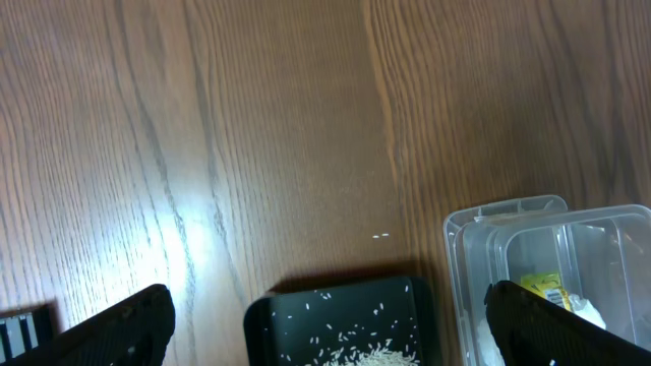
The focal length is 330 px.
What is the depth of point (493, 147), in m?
0.37
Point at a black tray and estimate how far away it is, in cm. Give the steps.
Location: (344, 305)
Endpoints: (244, 322), (433, 320)
Size in the image = sqrt((433 - 244)**2 + (322 - 320)**2) = 189 px
True size ~ 20.7 cm
Distance = focal length * true size / size in the image = 330 * 20.7 / 189 = 36.1 cm
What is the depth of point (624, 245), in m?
0.38
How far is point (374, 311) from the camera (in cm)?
36.3
